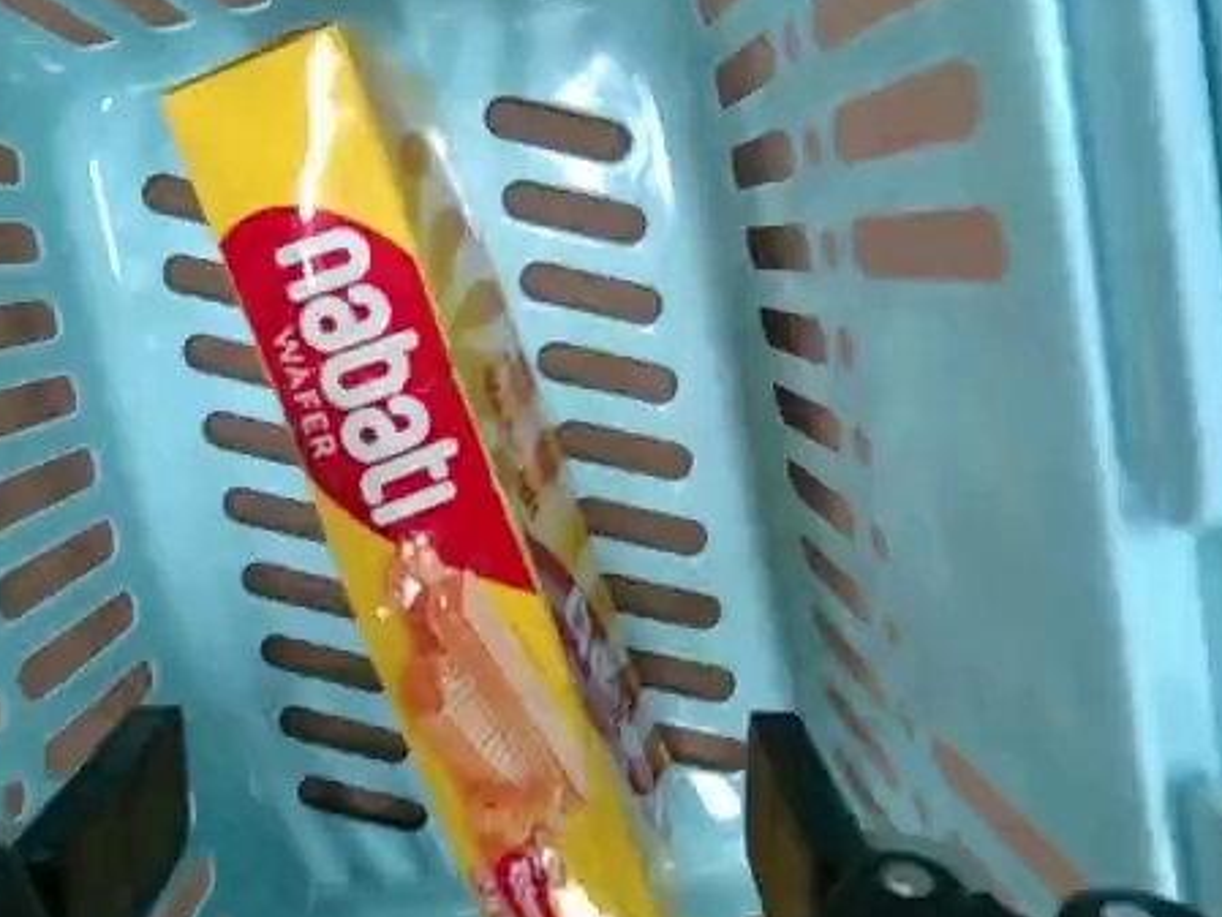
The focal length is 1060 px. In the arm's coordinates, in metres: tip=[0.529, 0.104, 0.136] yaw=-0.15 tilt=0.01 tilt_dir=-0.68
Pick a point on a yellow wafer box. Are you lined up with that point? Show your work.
Yellow wafer box: at (412, 627)
Where the gripper would land: (484, 633)
Gap right in the image ≈ -0.013 m
Gap up in the image ≈ 0.001 m
Image right, in the arm's axes = (cos(yaw), sin(yaw)) = (cos(-0.15), sin(-0.15)) = (0.989, -0.149)
Image up, in the arm's axes = (-sin(yaw), cos(yaw)) = (0.149, 0.989)
Move = gap right × image right + gap up × image up = -0.013 × (0.989, -0.149) + 0.001 × (0.149, 0.989) = (-0.013, 0.003) m
Target = tip + move = (0.529, 0.104) + (-0.013, 0.003) = (0.516, 0.107) m
Length of the move = √((-0.013)² + 0.003²) = 0.013 m
Lined up (within 0.02 m)? 0.013 < 0.02, so yes
